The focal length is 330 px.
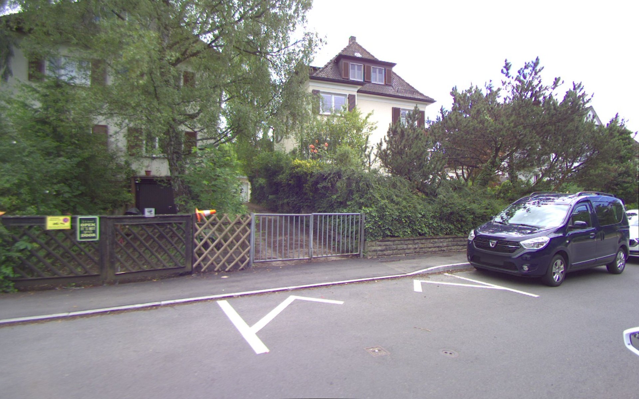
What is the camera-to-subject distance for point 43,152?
6.98 m

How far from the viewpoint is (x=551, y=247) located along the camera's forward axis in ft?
20.4

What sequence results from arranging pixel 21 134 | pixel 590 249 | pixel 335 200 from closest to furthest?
pixel 21 134 < pixel 590 249 < pixel 335 200

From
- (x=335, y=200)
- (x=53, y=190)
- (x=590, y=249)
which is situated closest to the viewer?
(x=53, y=190)

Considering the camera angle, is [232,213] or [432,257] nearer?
[232,213]

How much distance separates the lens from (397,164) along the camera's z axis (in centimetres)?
971

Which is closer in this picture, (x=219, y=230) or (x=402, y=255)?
(x=219, y=230)

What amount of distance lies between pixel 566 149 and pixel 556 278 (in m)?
10.3

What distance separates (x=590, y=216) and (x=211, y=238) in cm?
808

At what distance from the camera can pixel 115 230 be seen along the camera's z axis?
18.5 ft

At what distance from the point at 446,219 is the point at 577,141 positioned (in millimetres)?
8793

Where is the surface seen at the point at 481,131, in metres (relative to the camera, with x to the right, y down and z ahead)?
(5.06, -2.17, 10.42)

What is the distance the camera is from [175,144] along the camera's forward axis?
1002 cm

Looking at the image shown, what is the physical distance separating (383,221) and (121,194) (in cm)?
956

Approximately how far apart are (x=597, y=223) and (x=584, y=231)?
87cm

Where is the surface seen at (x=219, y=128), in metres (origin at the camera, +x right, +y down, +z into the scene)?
(-3.33, -2.30, 10.63)

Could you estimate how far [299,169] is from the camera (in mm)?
12340

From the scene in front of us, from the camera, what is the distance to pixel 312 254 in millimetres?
7594

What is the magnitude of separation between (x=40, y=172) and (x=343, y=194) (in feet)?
22.2

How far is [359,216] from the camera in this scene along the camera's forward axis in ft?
27.5

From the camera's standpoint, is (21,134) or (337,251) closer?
(21,134)

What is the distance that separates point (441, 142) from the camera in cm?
1144

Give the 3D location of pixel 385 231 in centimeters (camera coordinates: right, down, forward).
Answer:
(163, 74, 844)
